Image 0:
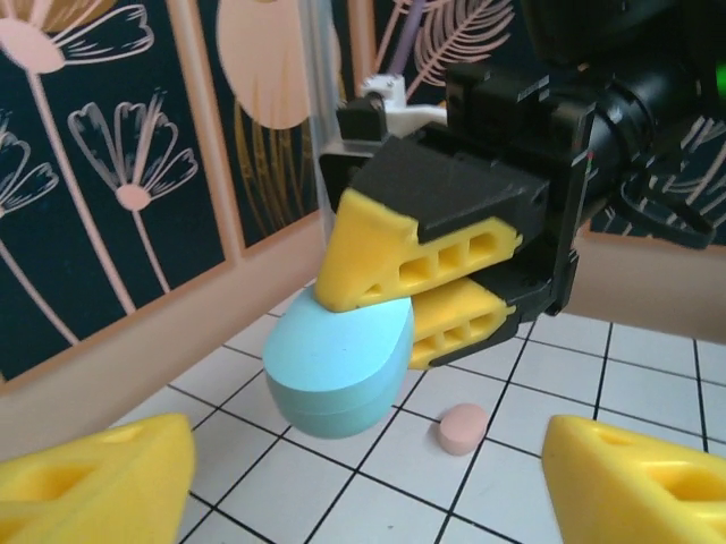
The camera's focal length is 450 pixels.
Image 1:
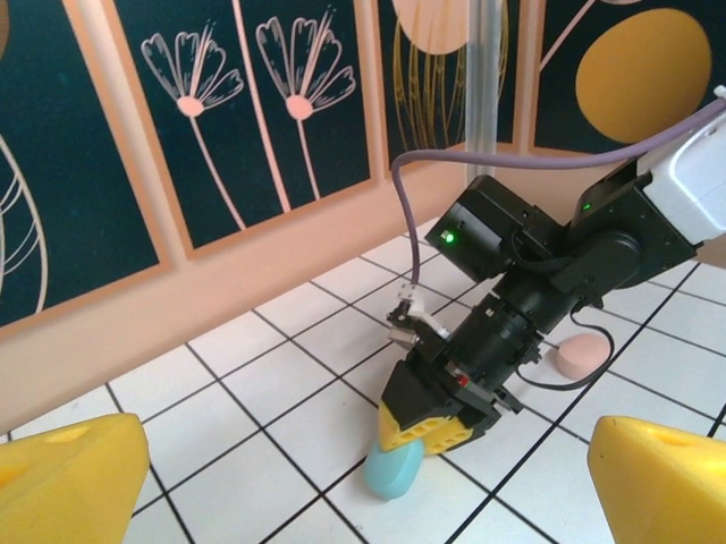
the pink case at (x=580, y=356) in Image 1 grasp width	4.3 centimeters
